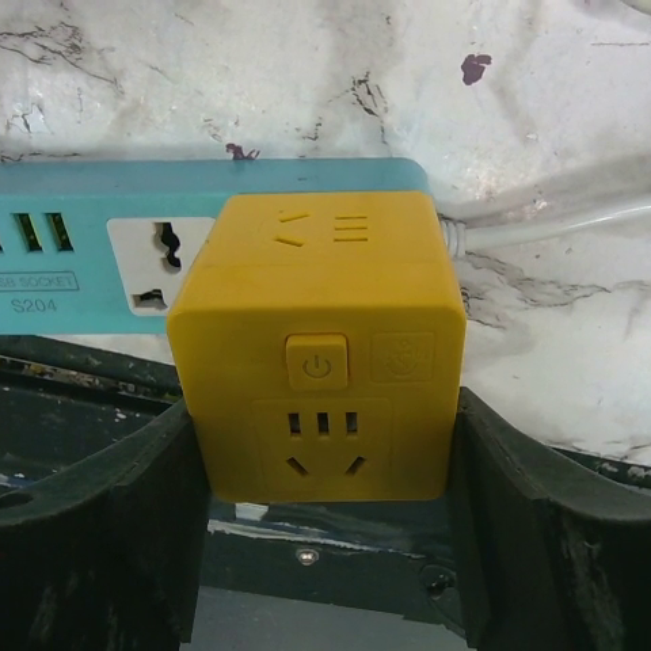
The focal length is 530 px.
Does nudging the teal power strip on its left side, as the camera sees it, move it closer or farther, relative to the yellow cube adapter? closer
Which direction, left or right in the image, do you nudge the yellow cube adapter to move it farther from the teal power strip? right
